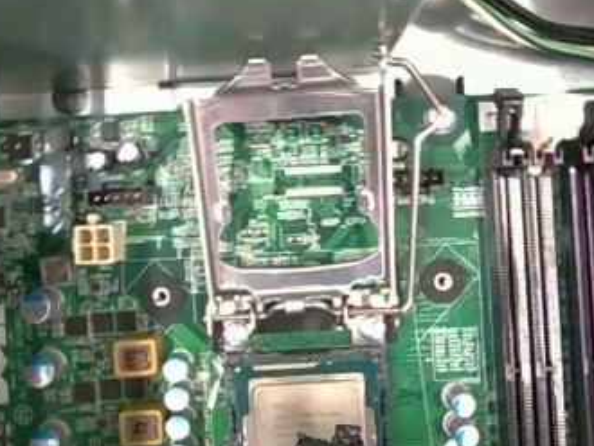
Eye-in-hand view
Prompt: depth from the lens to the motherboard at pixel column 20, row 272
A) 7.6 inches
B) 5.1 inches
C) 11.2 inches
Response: A) 7.6 inches

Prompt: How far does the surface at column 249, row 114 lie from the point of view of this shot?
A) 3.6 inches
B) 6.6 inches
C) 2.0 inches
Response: B) 6.6 inches

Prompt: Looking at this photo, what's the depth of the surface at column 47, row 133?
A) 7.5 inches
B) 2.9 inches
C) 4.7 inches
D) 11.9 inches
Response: A) 7.5 inches

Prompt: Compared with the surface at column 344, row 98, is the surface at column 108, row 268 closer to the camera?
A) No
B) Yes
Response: A) No

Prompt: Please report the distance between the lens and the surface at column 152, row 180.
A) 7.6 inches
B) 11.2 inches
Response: A) 7.6 inches

